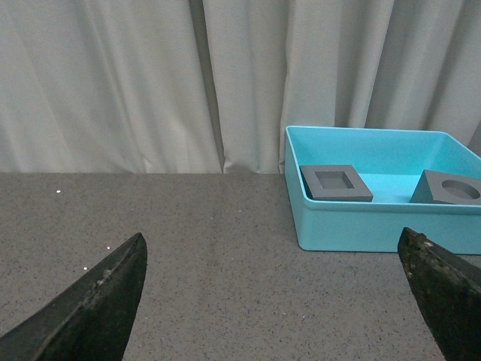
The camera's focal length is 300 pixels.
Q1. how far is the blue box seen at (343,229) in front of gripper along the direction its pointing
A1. Looks like 25.0 cm.

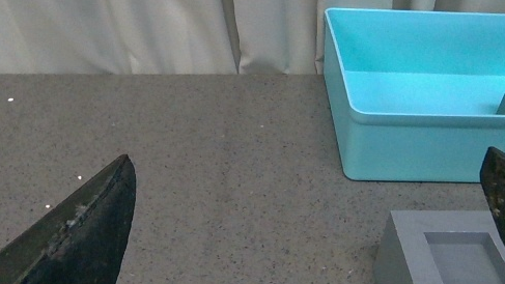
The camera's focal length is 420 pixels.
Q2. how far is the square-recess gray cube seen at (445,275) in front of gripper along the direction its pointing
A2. Looks like 10.6 cm.

